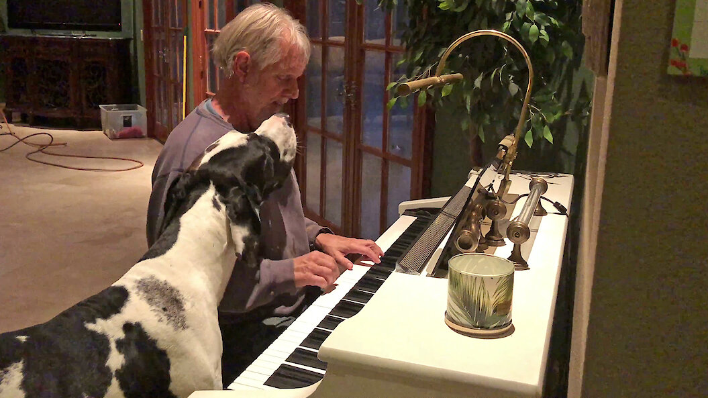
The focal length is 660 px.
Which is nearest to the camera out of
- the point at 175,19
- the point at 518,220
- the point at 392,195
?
the point at 518,220

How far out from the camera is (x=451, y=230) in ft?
4.55

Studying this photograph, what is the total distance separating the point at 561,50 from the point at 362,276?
3.31ft

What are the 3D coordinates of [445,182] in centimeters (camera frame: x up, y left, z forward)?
(7, -37, 270)

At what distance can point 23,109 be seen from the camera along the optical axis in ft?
25.5

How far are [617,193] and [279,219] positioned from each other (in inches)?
46.0

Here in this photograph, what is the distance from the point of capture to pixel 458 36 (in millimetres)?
2143

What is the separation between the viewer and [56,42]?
758cm

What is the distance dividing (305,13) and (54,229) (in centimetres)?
210

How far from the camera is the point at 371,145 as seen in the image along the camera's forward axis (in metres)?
3.23

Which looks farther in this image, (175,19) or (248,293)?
(175,19)

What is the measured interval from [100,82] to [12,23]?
63.5 inches

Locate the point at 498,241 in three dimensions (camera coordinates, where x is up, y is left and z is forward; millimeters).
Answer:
(-87, -298, 1371)

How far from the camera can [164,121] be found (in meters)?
6.92

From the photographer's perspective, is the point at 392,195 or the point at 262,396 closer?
the point at 262,396

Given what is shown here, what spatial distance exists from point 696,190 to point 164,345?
3.33ft

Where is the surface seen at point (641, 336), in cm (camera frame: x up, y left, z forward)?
(-13, -27, 63)

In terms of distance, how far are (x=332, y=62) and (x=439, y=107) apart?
1.37 m

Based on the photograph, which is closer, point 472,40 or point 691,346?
point 691,346

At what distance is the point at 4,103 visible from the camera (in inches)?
334

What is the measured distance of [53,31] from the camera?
27.0ft

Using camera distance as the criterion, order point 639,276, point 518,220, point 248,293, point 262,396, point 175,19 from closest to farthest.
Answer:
point 639,276, point 262,396, point 518,220, point 248,293, point 175,19

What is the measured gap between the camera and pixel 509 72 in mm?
2069
